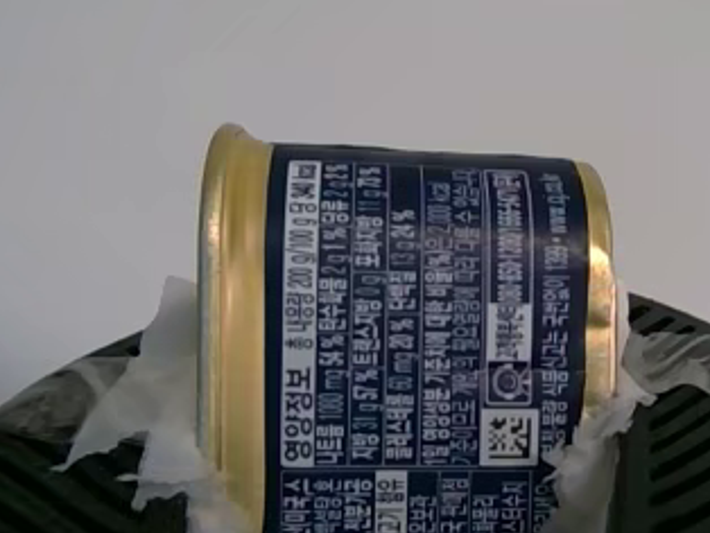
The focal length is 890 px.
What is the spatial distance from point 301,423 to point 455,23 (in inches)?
14.62

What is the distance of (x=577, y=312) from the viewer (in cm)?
10.2

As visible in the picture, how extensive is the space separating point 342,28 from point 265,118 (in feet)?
0.195

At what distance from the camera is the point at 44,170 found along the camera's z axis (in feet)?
1.611

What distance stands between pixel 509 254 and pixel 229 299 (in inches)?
1.28

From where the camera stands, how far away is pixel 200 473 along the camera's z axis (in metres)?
0.099

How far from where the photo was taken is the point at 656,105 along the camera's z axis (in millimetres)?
437

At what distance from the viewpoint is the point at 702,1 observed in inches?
16.79

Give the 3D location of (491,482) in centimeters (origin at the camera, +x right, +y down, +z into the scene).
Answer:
(1.6, 2.6, 10.3)

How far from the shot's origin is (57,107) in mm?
481

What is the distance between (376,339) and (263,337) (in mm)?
13

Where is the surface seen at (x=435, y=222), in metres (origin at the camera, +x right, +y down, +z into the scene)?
(0.010, -0.005, 0.103)

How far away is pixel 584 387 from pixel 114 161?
1.361 ft

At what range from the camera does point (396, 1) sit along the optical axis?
1.457 ft

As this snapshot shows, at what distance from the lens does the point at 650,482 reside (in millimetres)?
89

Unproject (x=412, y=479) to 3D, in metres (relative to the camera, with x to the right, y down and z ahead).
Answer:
(0.007, 0.025, 0.103)

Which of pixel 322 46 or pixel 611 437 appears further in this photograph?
pixel 322 46

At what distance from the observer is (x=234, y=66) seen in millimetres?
460

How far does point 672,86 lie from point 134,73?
0.273 m
